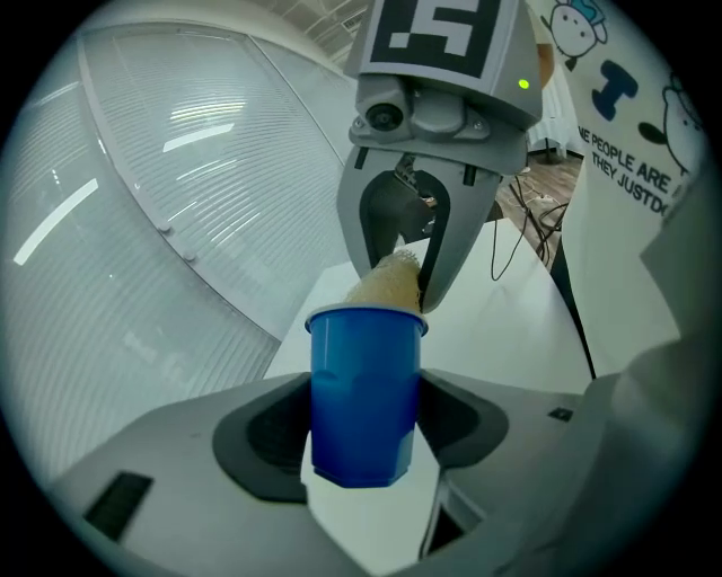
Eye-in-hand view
How far back from the lens is the blue plastic cup? I need it in centimetres.
=> That's 7.6 centimetres.
